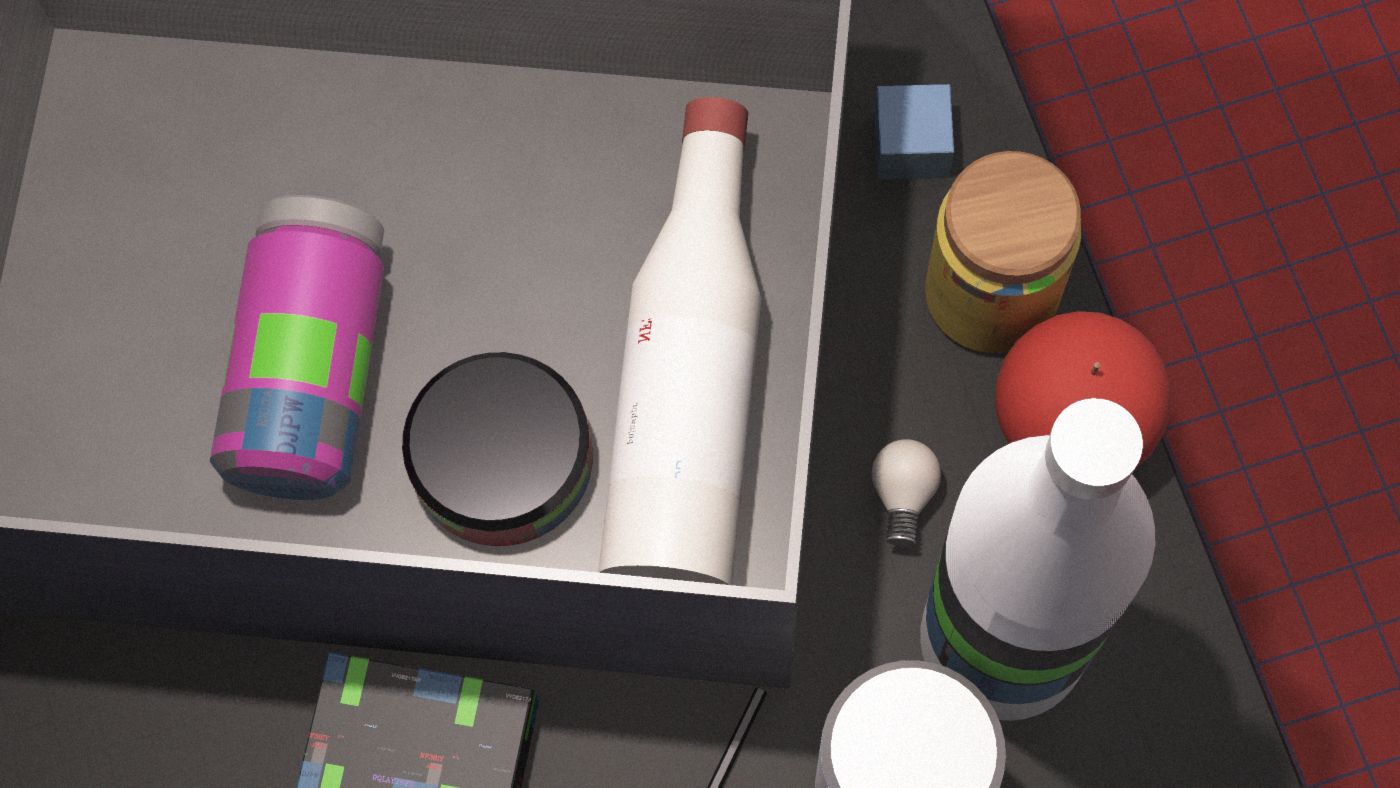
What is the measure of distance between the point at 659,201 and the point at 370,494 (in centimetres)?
19.8

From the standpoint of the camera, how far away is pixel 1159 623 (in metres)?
1.04

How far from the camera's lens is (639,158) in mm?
1117

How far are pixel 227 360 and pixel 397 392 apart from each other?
0.08 meters

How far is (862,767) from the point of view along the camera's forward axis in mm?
915

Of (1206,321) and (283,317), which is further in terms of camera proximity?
(1206,321)

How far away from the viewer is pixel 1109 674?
1.03 meters

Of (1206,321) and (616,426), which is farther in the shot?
(1206,321)

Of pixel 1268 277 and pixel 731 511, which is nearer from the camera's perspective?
pixel 731 511

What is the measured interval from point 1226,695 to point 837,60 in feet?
1.11

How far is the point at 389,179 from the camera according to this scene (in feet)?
3.66

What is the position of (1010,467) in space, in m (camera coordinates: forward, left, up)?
(0.842, -0.114, -0.027)

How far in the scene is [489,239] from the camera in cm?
110.6

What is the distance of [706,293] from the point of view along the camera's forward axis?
103.1 cm

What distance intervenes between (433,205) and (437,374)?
10.3 cm

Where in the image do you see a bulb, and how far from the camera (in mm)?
[905,486], 1035 mm

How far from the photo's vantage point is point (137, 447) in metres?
1.08

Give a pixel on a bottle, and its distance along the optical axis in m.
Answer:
(688, 372), 1.018 m

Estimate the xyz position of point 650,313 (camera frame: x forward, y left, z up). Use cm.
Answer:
(103.4, 2.2, 3.6)
